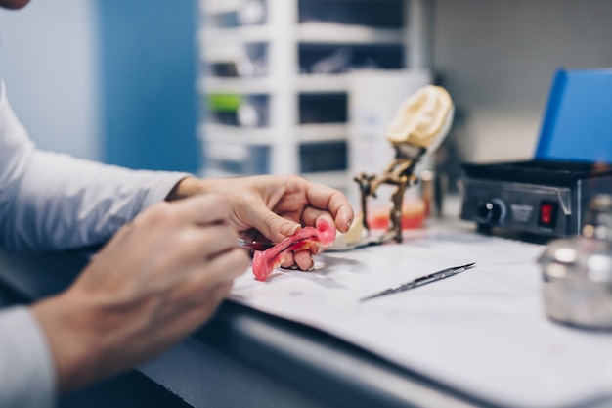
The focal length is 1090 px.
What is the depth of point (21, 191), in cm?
112.0
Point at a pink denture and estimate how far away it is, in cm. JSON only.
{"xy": [291, 246], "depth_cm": 95.9}
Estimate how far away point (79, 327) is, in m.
0.76
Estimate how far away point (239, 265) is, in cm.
82.5
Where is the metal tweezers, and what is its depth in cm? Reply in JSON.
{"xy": [420, 281], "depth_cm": 92.1}
